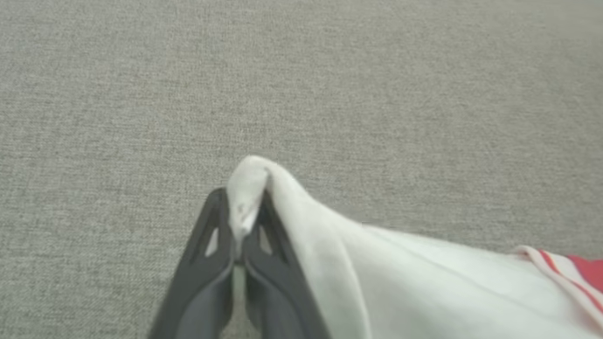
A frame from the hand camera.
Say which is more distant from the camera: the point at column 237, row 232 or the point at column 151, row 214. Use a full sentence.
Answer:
Of the point at column 237, row 232 and the point at column 151, row 214, the one sitting further away is the point at column 151, row 214.
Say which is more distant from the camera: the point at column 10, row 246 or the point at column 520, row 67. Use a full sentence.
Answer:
Of the point at column 10, row 246 and the point at column 520, row 67, the one sitting further away is the point at column 520, row 67.
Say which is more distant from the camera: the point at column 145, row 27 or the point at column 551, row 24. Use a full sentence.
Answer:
Of the point at column 145, row 27 and the point at column 551, row 24, the one sitting further away is the point at column 551, row 24.
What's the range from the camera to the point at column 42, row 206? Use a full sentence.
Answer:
From the viewpoint of this photo, the point at column 42, row 206 is 14.2cm away.
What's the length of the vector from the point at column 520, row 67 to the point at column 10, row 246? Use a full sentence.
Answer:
The real-world distance between the point at column 520, row 67 and the point at column 10, row 246 is approximately 28.1cm.
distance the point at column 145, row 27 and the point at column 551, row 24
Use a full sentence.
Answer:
The point at column 145, row 27 and the point at column 551, row 24 sit about 28.7cm from each other.
